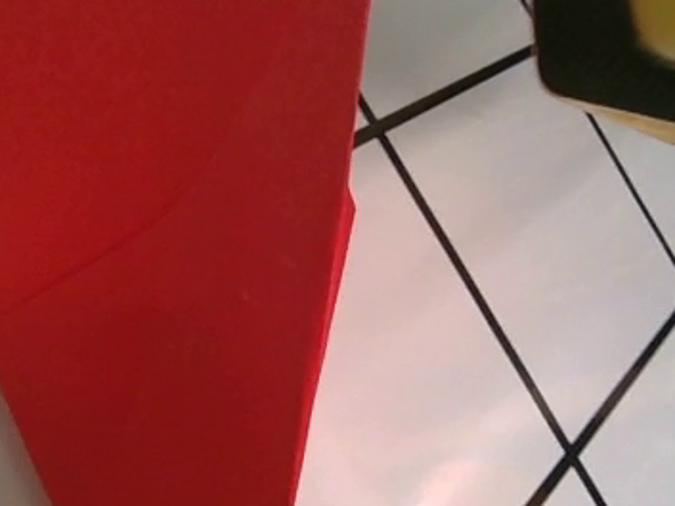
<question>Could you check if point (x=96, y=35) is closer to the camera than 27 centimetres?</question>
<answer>Yes.</answer>
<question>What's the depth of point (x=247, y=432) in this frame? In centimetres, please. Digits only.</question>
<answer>11.2</answer>
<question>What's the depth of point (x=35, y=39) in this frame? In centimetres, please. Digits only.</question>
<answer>12.6</answer>
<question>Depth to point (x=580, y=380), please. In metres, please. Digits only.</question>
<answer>0.215</answer>
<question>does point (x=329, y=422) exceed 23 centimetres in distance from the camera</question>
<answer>No.</answer>
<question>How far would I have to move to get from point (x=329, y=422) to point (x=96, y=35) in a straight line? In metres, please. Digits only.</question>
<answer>0.088</answer>
